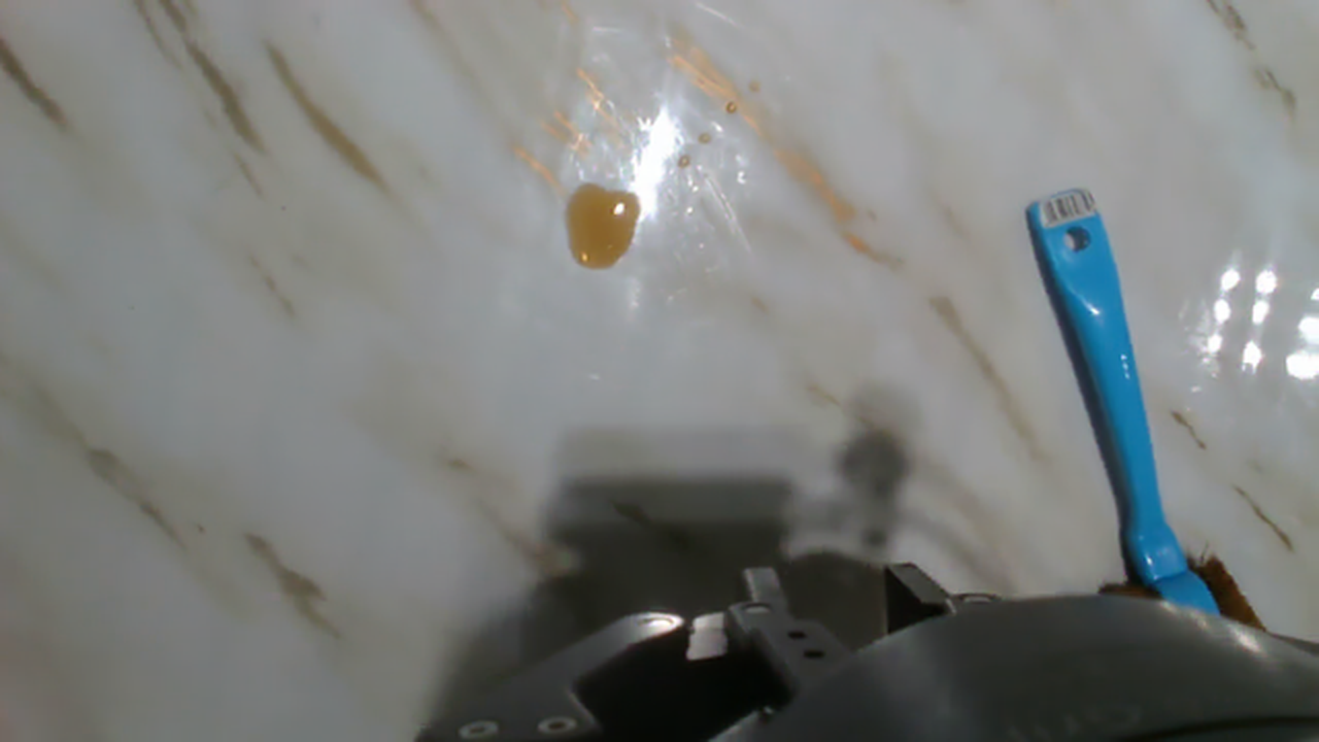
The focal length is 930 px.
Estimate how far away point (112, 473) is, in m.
0.374
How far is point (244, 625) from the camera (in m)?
0.381
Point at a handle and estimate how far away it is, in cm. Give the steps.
Position in the image: (1068, 233)
Opposite edges: (1057, 194), (1170, 576)
Span in the image = √((1170 − 1057)² + (576 − 194)²) = 398 px
True span ≈ 16.1 cm
Distance from the camera = focal length × true span / span in the image = 930 × 16.1 / 398 = 37.6 cm
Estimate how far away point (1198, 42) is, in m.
0.384
